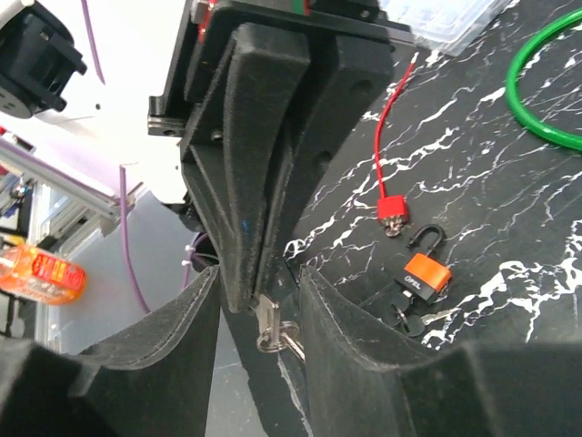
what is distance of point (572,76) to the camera 47.4 centimeters
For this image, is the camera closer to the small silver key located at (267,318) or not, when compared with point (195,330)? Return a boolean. False
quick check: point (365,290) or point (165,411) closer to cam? Point (165,411)
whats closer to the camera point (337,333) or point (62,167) Point (337,333)
